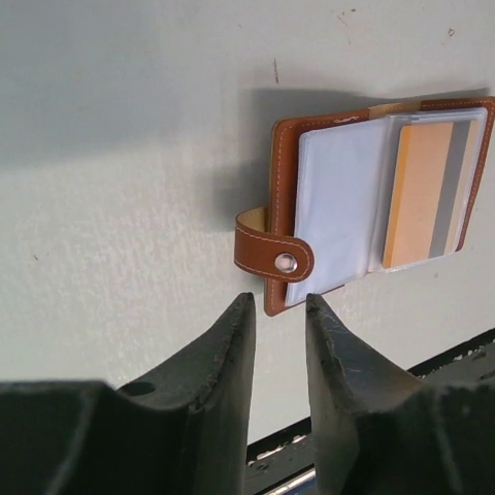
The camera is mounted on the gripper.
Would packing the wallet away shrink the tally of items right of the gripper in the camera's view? yes
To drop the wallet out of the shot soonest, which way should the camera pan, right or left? left
